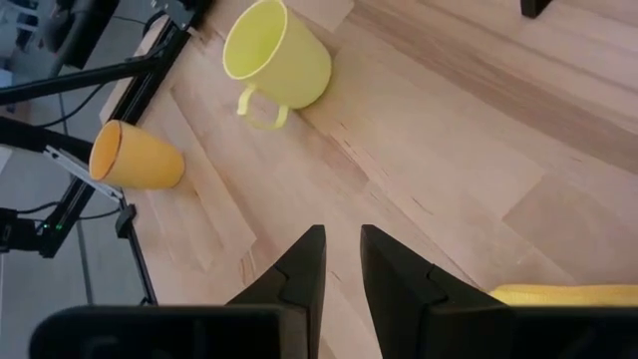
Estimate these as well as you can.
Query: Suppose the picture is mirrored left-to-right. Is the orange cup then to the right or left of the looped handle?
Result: Right
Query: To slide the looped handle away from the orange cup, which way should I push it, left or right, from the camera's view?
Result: Right
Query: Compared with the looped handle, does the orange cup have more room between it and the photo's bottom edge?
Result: No
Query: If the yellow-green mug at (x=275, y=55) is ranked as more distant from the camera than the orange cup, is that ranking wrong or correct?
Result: Wrong
